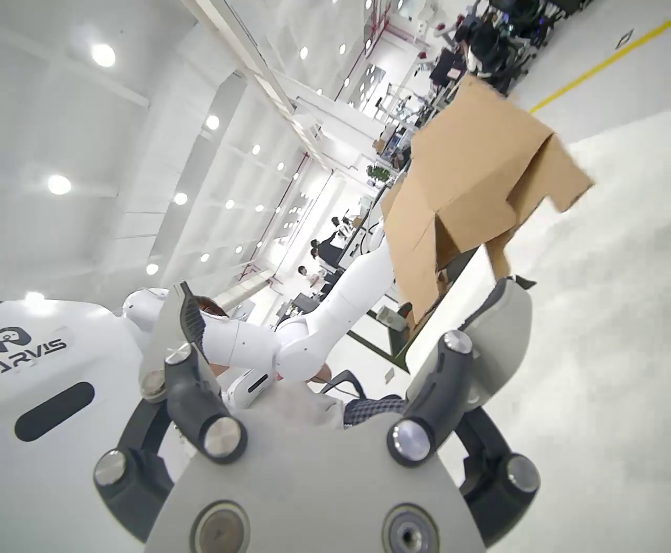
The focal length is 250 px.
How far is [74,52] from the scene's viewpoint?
94.68 inches

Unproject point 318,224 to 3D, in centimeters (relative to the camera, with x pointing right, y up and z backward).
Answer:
(-20.0, 102.9, -632.0)

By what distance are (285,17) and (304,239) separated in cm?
424.7

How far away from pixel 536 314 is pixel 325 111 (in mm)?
5399

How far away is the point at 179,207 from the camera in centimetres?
439.8

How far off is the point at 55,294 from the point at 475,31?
621.5cm

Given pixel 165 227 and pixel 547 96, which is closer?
pixel 547 96

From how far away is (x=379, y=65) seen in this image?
5380 mm

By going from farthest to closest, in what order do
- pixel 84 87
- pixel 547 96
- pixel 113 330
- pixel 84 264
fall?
pixel 84 264, pixel 84 87, pixel 547 96, pixel 113 330

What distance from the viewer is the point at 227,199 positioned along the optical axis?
5.219m

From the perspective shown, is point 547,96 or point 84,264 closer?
point 547,96

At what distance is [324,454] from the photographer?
0.181ft

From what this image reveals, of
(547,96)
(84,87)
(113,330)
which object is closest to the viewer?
(113,330)

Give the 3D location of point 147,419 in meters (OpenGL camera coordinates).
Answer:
(-0.053, -0.046, -0.071)

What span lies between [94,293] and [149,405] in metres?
5.162

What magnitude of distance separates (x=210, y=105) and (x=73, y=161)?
208.7cm

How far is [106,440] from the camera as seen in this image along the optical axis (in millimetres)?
225

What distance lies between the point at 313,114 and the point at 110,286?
4.761m

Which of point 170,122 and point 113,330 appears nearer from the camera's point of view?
point 113,330

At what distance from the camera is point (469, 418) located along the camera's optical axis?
8.0cm

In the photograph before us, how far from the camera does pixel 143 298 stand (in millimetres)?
438

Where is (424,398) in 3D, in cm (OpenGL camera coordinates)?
(2.7, -3.6, -6.6)

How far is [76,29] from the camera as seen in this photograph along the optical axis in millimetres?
2299
